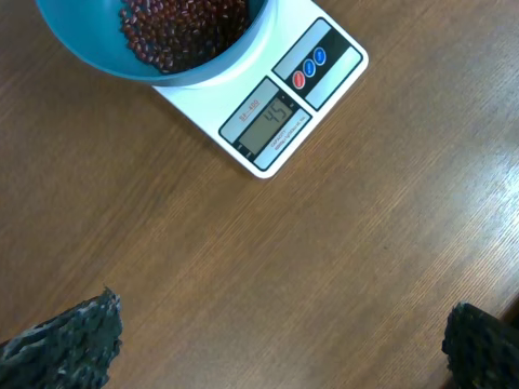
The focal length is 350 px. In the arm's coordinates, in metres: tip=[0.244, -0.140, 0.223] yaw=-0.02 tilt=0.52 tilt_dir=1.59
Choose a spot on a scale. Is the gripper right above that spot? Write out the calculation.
Scale: at (261, 106)
Where the gripper would land: (292, 248)
Gap right in the picture ≈ -0.031 m
Gap up in the picture ≈ 0.127 m
Picture right, in the arm's axes = (cos(yaw), sin(yaw)) = (cos(-0.02), sin(-0.02)) = (1.000, -0.020)
Picture up, in the arm's axes = (-sin(yaw), cos(yaw)) = (0.020, 1.000)
Move = gap right × picture right + gap up × picture up = -0.031 × (1.000, -0.020) + 0.127 × (0.020, 1.000) = (-0.028, 0.128) m
Target = tip + move = (0.244, -0.140) + (-0.028, 0.128) = (0.216, -0.012) m
Length of the move = √((-0.028)² + 0.128²) = 0.131 m
Lined up (within 0.02 m)? 0.131 ≥ 0.02, so no
